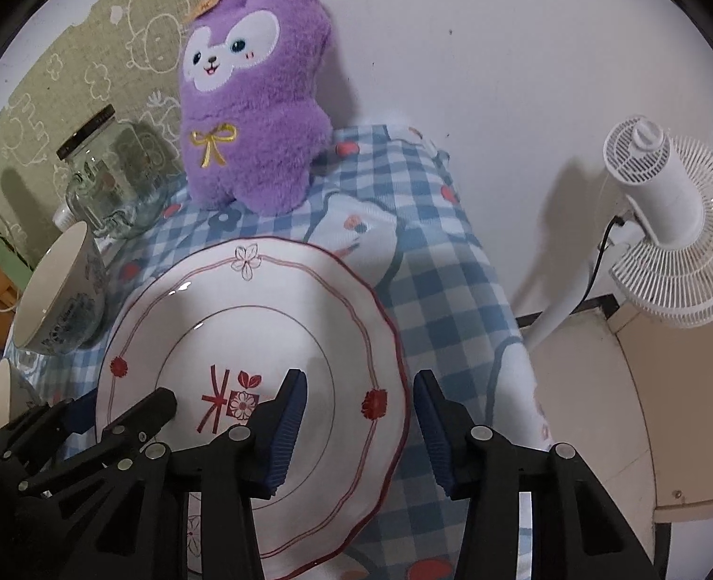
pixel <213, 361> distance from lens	6 inches.
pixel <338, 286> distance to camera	5 inches.
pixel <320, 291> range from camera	5 inches.
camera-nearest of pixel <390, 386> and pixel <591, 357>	Pixel <390, 386>.
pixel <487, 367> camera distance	5 inches.
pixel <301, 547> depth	3 inches.
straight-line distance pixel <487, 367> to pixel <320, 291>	4 inches.
